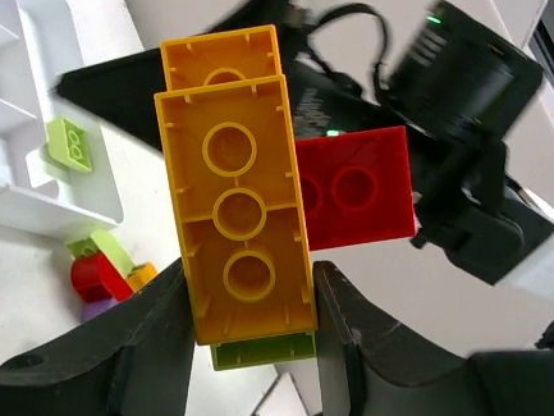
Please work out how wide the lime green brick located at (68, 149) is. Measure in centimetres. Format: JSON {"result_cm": 3.7}
